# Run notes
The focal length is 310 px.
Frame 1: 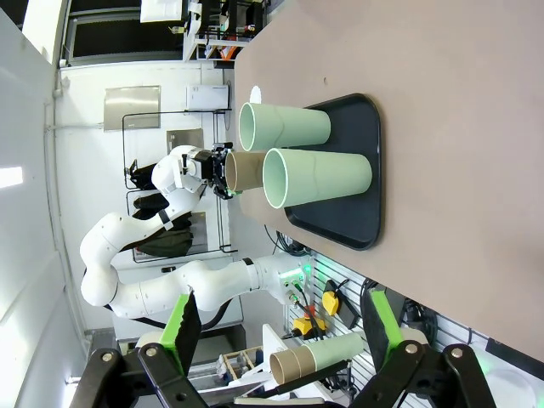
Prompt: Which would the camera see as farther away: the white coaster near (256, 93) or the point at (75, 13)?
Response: the point at (75, 13)

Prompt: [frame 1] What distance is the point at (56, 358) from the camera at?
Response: 2.80 metres

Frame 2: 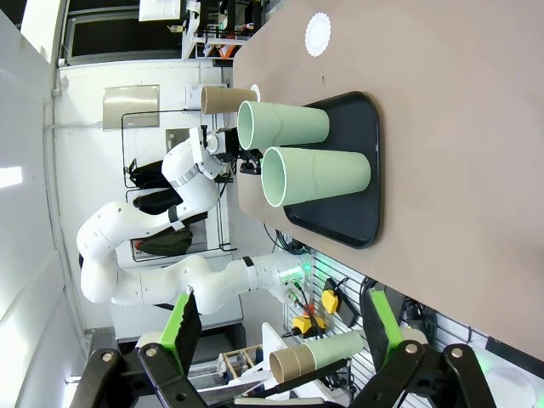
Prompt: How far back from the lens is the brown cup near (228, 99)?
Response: 0.83 metres

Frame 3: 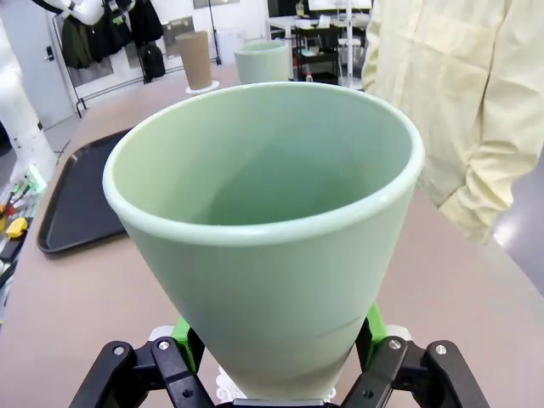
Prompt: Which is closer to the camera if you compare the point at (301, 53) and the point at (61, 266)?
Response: the point at (61, 266)

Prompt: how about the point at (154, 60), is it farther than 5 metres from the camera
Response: no

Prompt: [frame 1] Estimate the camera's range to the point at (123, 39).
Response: 3.54 metres

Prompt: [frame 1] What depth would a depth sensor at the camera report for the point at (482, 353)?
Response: 0.42 metres

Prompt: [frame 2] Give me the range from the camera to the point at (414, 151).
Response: 0.39 metres

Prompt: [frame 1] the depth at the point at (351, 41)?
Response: 0.47 metres

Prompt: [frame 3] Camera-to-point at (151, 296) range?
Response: 0.30 metres

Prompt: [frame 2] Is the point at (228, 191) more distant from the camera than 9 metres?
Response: no

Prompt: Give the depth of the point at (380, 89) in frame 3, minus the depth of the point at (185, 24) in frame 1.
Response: -2.21 metres

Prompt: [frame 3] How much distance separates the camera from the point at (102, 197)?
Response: 0.44 metres

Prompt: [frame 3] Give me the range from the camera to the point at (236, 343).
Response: 0.08 metres

